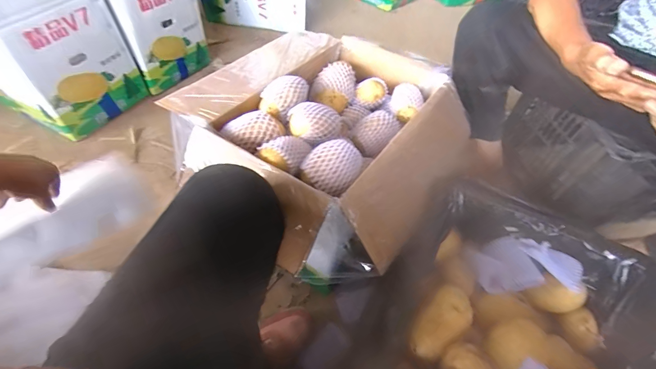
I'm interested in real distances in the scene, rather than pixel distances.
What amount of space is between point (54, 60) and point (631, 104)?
1.261 metres

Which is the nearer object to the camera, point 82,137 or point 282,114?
point 282,114

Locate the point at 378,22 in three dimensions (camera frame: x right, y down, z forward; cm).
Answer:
(27.9, -90.1, 174.7)

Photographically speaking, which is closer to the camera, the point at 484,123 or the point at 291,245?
the point at 291,245

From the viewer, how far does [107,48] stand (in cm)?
95.3

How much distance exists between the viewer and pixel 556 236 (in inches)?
20.92

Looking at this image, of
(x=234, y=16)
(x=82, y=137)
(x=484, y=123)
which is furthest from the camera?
(x=234, y=16)

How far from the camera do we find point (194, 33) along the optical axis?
45.03 inches

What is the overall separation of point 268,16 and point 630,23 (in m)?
1.316

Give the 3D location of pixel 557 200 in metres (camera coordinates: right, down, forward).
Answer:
(0.610, 0.041, 0.835)

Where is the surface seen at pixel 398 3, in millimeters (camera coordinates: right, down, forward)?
(394, -1011, 1755)

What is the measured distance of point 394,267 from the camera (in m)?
0.609

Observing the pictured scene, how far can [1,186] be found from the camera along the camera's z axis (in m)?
0.377

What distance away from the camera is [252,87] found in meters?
0.635

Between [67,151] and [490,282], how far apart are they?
48.53 inches

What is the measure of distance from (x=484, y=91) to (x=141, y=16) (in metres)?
1.006

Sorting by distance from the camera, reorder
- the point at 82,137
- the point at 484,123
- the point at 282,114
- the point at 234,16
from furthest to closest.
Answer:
the point at 234,16, the point at 82,137, the point at 484,123, the point at 282,114

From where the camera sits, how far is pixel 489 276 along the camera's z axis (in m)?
0.503

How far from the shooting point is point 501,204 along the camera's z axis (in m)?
0.550

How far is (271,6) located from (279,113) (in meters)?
1.074

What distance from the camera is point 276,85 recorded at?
624 millimetres

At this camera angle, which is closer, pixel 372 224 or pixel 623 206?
pixel 372 224

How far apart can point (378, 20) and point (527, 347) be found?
174.6 cm
